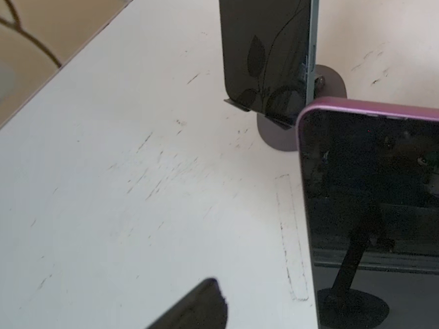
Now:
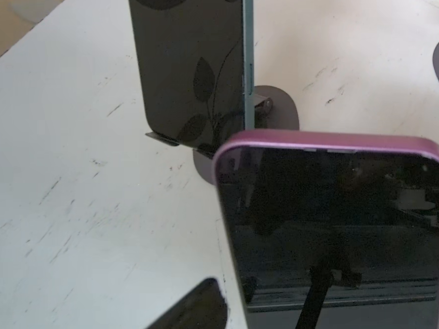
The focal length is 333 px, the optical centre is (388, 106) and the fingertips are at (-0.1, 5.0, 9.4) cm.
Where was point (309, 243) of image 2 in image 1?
[351, 209]
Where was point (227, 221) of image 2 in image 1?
[302, 175]
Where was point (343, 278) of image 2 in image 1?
[378, 243]
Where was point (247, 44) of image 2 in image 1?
[313, 28]
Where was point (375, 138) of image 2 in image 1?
[423, 110]
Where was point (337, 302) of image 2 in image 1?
[371, 266]
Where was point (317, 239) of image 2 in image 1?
[358, 206]
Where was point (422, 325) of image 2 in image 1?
out of view
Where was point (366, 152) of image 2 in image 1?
[416, 120]
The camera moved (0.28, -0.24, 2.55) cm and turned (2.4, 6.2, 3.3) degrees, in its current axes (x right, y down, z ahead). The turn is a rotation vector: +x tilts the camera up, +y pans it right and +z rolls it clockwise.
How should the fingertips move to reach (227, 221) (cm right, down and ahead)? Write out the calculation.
Same point in image 1: (302, 175)
Lens distortion: small
Corrected for the turn = (302, 175) rotated by (-2.4, -6.2, -3.3) degrees = (266, 198)
Shift in x = 266 - 227 = 39 px
Pixels from centre = 266 - 388 = -122 px
Depth = (focal length * move right - pixels from centre * move ahead) / shift = (333 * 0.28 - (-122) * 2.55) / 39 = (93.24 - (-311.1)) / 39 = 404.34 / 39 = 10.4 cm
Right of the camera: about -5.1 cm
Down from the camera: about 3.4 cm
Offset = (right, down, depth) - fingertips = (-5.1, 3.4, 10.4) - (-0.1, 5.0, 9.4) = (-5.0, -1.6, 1.0) cm
Between the fingers? no
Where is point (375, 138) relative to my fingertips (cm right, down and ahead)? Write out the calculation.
Same point in image 1: (423, 110)
Lens distortion: small, but non-square pixels can throw off triangulation
Estimated depth: about 9.4 cm
Right of the camera = (x - centre x) * depth / focal length = (375 - 388) * 9.4 / 333 = -0.4 cm
Down from the camera = (y - centre y) * depth / focal length = (138 - 106) * 9.4 / 333 = 0.9 cm
Offset = (right, down, depth) - fingertips = (-0.4, 0.9, 9.4) - (-0.1, 5.0, 9.4) = (-0.3, -4.1, 0.0) cm
Between the fingers? no
